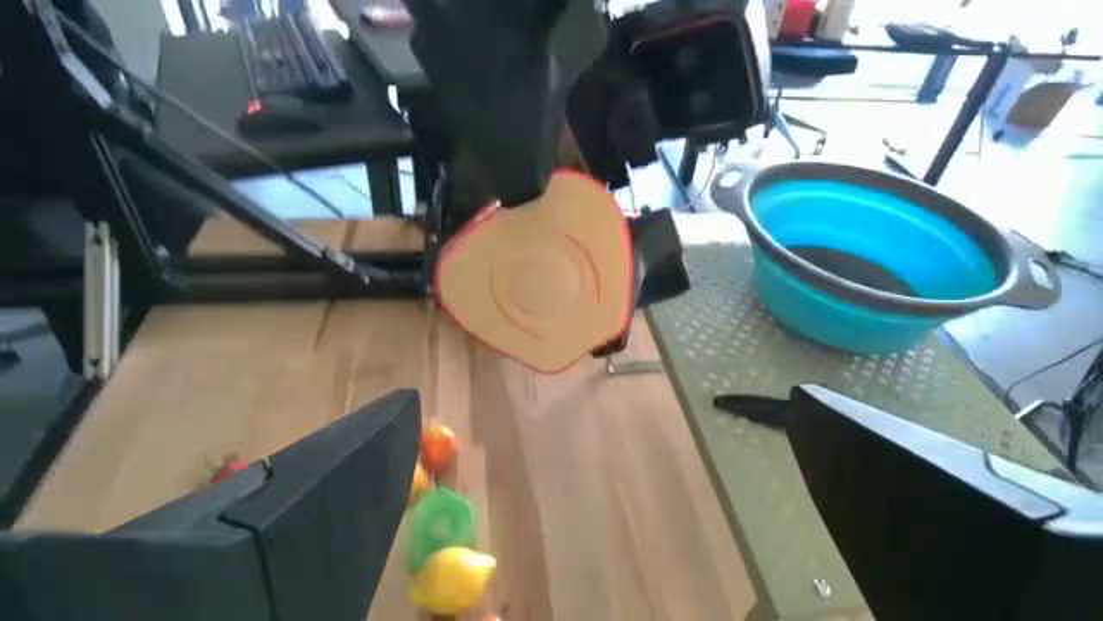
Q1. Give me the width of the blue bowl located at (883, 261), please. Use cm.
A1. About 20.0 cm

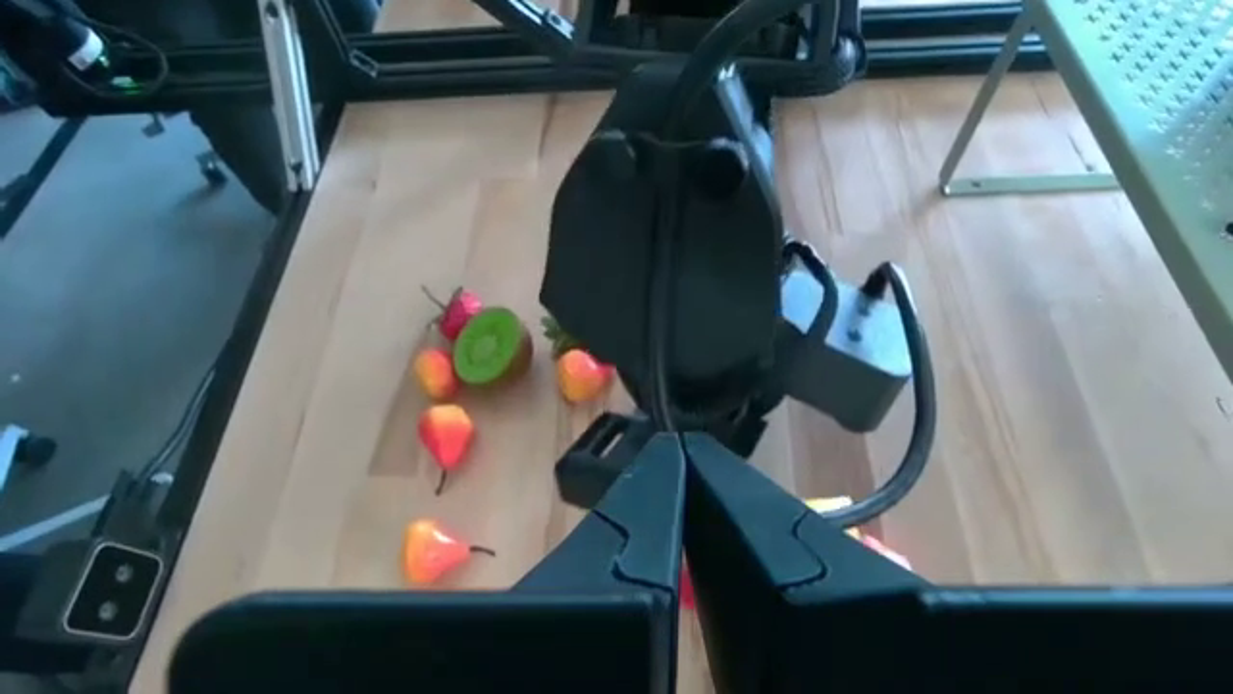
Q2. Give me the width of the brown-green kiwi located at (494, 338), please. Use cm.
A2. About 5.0 cm

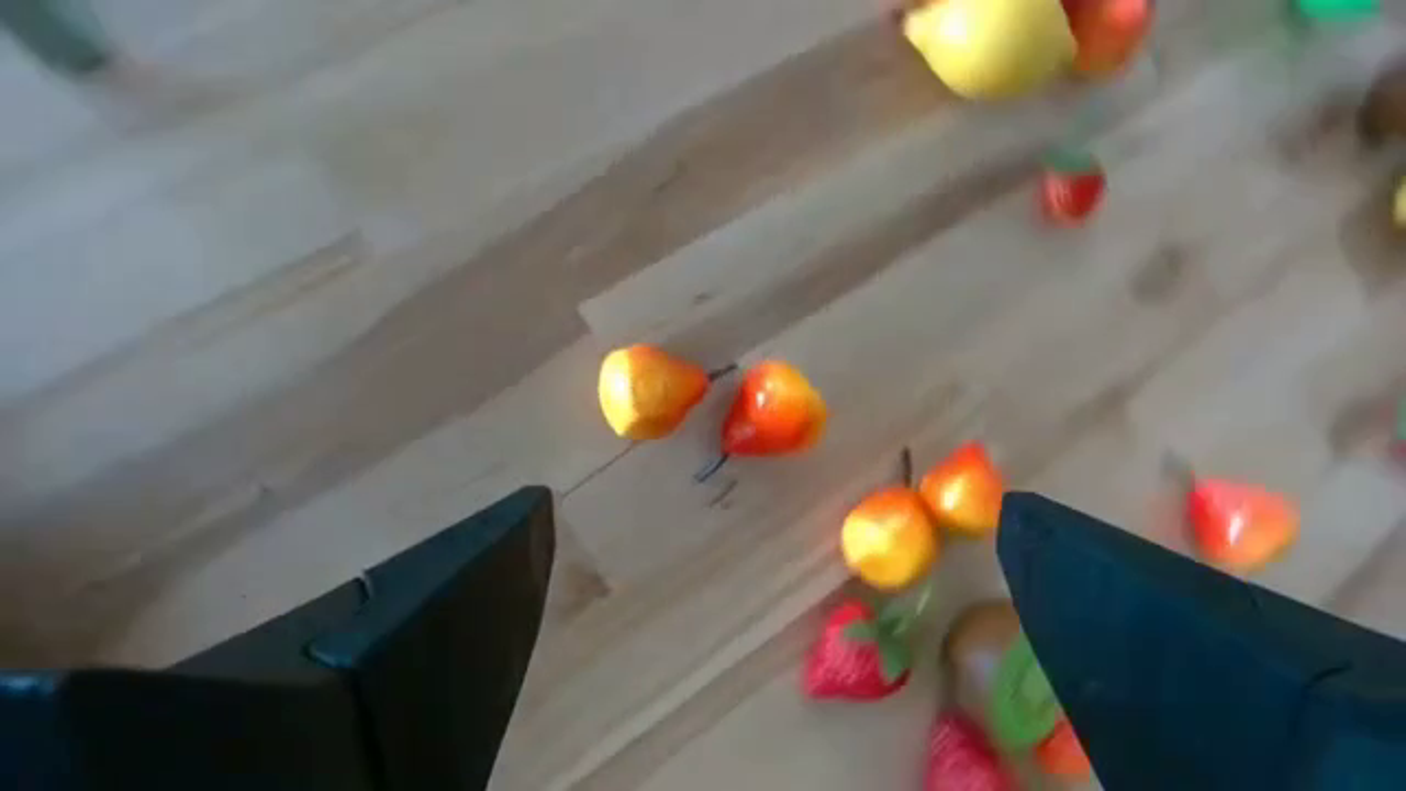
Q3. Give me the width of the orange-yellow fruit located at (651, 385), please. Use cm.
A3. About 2.8 cm

